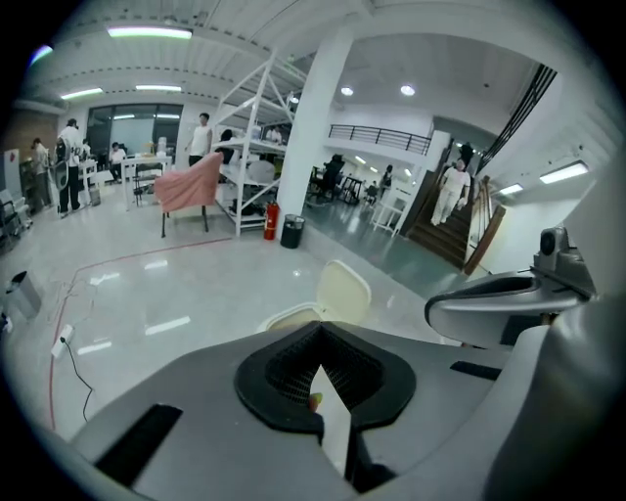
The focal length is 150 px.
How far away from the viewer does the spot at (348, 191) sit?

471.0 centimeters

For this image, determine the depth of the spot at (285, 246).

161.0 centimeters

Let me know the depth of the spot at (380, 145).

534.4 centimeters

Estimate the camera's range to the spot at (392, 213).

238.5 centimeters

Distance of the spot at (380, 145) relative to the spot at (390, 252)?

625.6 centimeters

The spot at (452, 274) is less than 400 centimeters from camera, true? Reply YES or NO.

YES

